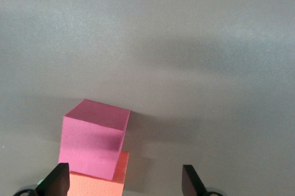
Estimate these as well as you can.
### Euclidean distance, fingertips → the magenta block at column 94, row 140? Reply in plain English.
The magenta block at column 94, row 140 lies roughly 4.9 centimeters from the fingertips.

